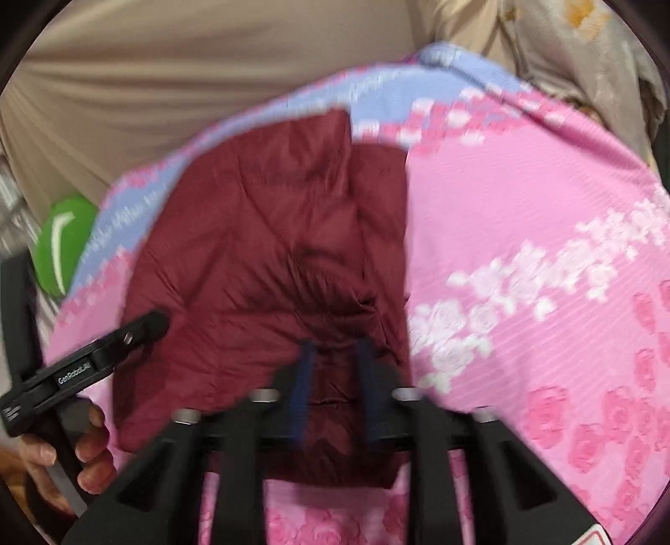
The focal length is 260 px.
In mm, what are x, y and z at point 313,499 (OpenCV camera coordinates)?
(-14, 131, 113)

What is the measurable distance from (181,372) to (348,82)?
1.932ft

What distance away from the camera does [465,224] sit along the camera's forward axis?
0.659ft

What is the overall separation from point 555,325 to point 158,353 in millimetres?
281

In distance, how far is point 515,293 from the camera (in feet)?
0.50

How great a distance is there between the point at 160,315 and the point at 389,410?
6.62 inches

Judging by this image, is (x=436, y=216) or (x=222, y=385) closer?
(x=222, y=385)

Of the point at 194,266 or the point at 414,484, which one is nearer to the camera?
the point at 414,484

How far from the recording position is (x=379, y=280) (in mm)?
147

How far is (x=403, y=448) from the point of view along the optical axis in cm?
6.4

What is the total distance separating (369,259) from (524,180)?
215 millimetres

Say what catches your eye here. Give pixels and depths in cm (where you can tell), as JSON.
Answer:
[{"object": "floral beige cloth", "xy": [586, 50]}, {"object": "jacket", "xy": [268, 260], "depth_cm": 15.0}]

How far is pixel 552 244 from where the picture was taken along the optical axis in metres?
0.16

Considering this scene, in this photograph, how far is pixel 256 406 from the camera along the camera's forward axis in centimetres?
7.1

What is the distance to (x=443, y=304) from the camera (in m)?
0.17

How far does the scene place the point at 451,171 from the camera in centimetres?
24.9

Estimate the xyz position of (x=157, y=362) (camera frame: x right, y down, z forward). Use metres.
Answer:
(-0.128, 0.058, 0.146)
